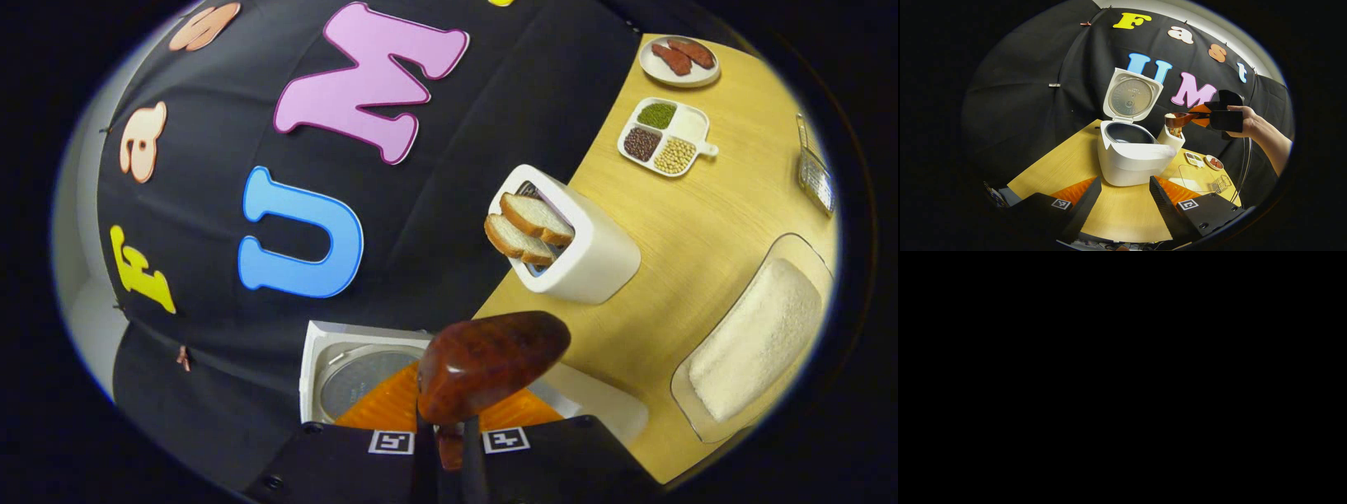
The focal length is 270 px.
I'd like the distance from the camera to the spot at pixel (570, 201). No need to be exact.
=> 0.30 m.
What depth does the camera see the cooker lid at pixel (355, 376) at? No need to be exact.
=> The camera is 0.27 m from the cooker lid at pixel (355, 376).
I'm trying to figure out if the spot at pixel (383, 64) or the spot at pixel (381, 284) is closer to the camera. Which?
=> The closer one is the spot at pixel (383, 64).
